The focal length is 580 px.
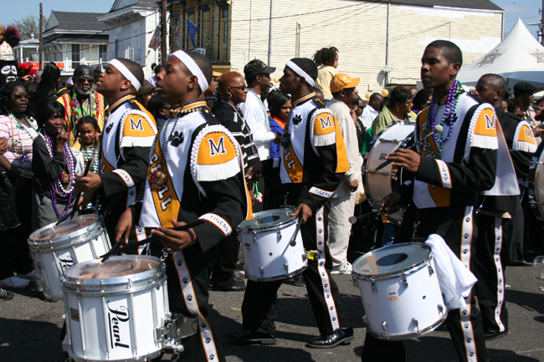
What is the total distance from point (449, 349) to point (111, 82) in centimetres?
343

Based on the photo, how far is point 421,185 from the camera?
3.78m

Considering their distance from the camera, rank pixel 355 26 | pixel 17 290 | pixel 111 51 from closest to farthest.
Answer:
pixel 17 290, pixel 355 26, pixel 111 51

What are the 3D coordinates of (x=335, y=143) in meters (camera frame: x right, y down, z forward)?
(0.51, -0.31, 4.73)

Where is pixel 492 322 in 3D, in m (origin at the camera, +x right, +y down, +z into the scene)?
(1.87, 1.20, 4.99)

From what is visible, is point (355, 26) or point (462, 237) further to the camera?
point (355, 26)

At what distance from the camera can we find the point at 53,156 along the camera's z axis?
6057 mm

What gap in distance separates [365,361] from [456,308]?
0.63m

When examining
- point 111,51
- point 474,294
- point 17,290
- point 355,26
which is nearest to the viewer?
point 474,294

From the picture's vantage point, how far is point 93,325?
2.80m

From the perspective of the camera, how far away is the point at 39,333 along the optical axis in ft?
16.5

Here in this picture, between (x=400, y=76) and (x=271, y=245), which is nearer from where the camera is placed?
(x=271, y=245)

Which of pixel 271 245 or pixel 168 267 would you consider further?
pixel 271 245

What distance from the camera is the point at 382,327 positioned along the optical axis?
3.22 meters

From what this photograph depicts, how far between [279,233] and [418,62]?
36.5m

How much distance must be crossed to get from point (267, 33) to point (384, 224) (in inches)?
1135

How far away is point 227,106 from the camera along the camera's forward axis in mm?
6238

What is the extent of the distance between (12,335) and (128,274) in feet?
9.08

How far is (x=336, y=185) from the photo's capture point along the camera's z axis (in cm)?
470

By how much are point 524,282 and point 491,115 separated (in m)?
4.12

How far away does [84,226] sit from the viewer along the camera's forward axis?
384 centimetres

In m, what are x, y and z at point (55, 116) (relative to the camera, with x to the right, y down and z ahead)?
(-2.29, -0.68, 6.07)

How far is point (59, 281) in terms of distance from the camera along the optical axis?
3.79 m
